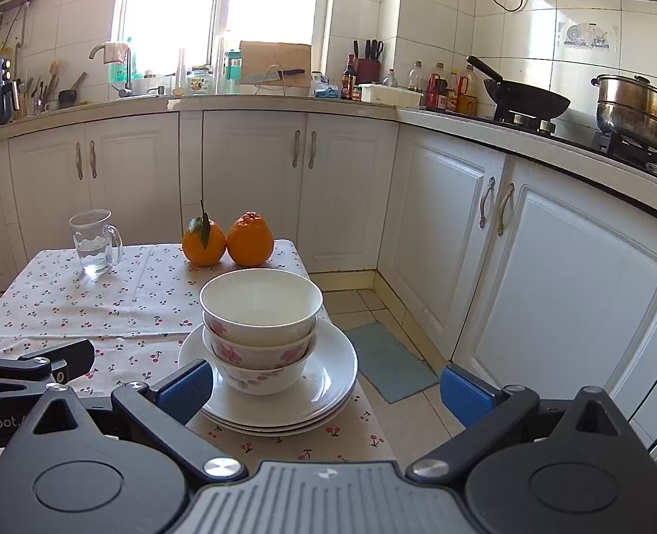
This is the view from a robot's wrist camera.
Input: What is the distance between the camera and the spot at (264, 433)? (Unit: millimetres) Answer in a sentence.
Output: The distance from the camera to the spot at (264, 433) is 274 millimetres.
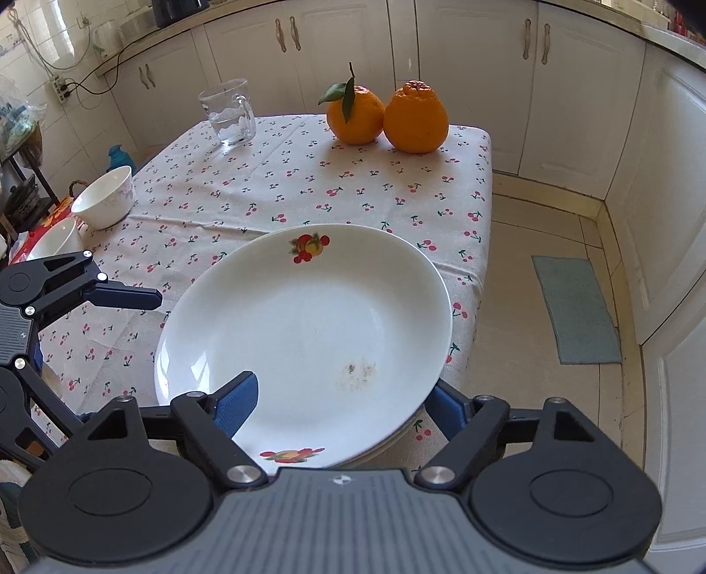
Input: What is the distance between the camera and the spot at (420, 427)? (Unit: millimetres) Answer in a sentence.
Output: The distance from the camera to the spot at (420, 427) is 187 millimetres.
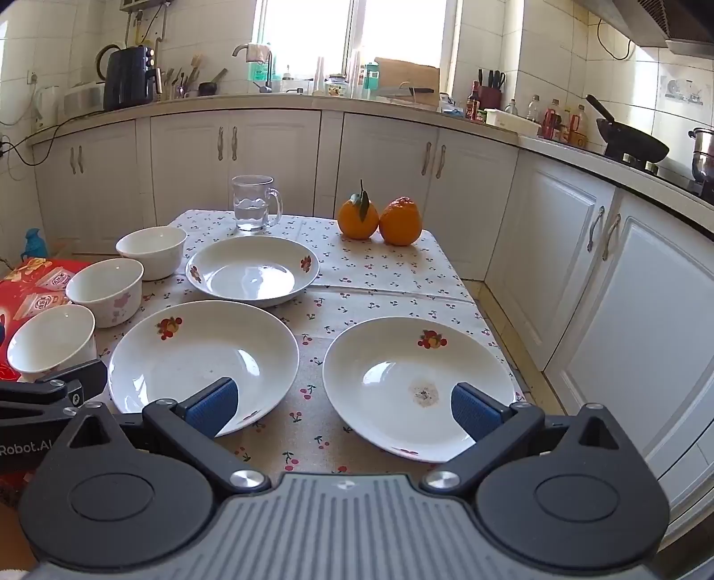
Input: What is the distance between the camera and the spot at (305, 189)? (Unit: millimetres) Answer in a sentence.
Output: The distance from the camera to the spot at (305, 189) is 1289 millimetres.
